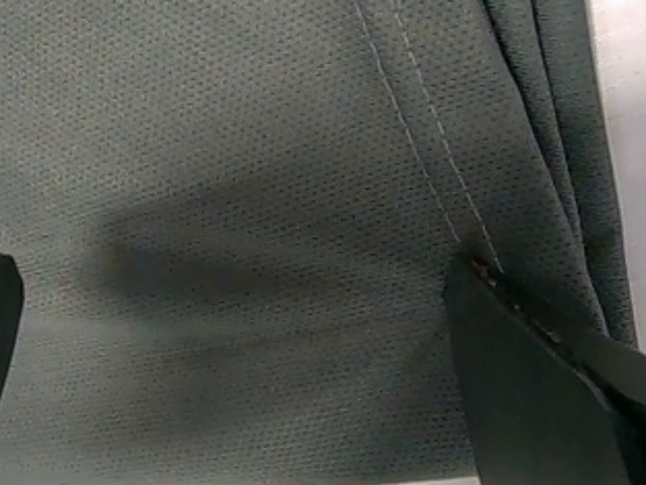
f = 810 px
what is distance between the spot at x=170, y=188 and the spot at x=263, y=417
Give it in cm. Round it. Leave out the unit. 5
Less than 10 cm from the camera: is that where the spot at x=116, y=261 is? Yes or no? No.
Tell me which of the spot at x=170, y=188 and the spot at x=537, y=316 sits nearer to the lens. spot at x=537, y=316
How far is the spot at x=589, y=380 from where the picture was taken? Give it in cm. Round it. Leave out the unit. 9
From this vantage point, how far off is the spot at x=263, y=417? Give it in cm. Round it. Leave out the unit. 17
Range to the spot at x=560, y=223? Give it in cm. Round it. Leave out the unit. 14
Camera distance of the spot at x=87, y=25? Give it in cm. Round it. Leave out the unit. 15
